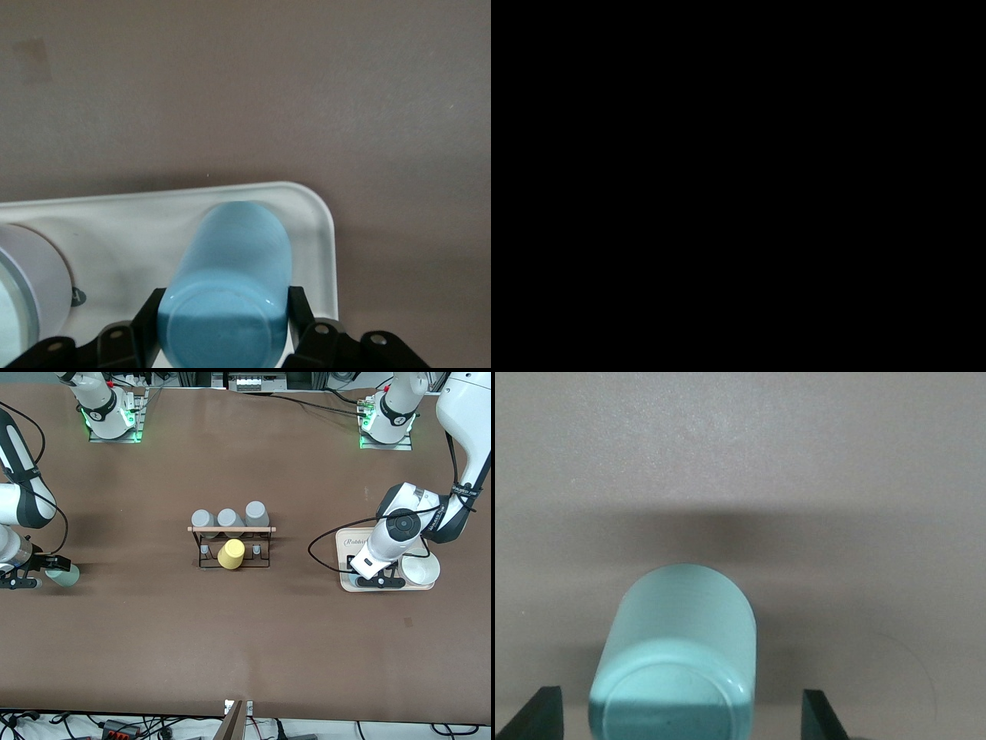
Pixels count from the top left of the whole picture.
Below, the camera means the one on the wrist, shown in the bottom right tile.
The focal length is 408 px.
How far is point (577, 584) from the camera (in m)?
0.207
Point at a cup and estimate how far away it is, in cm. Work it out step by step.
Pixel: (677, 707)
Endpoints: (597, 669), (754, 686)
Apparent span = √((754 - 597)² + (686 - 669)²) = 158 px
Physical span ≈ 5.5 cm
Distance = focal length · physical span / apparent span = 408 · 5.5 / 158 = 14.2 cm
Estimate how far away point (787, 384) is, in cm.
19.2
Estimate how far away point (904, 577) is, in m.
0.208
